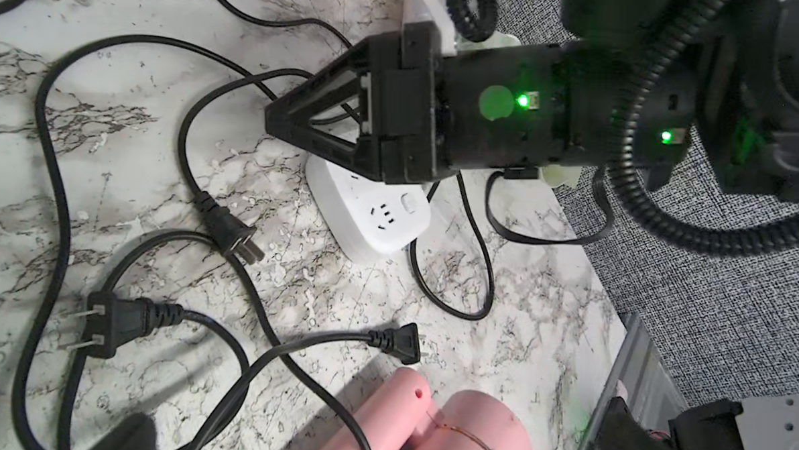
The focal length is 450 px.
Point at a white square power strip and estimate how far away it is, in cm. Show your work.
Location: (375, 214)
Edges: (316, 203), (421, 234)
Size in the image = sqrt((421 - 316)^2 + (234 - 203)^2) = 109 px
Actual size: about 9.0 cm
Distance from the camera = focal length * actual size / size in the image = 450 * 9.0 / 109 = 37.2 cm
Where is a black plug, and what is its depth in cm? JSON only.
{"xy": [120, 320], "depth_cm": 20.4}
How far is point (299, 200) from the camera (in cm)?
33.4
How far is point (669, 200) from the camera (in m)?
0.649
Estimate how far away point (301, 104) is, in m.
0.229
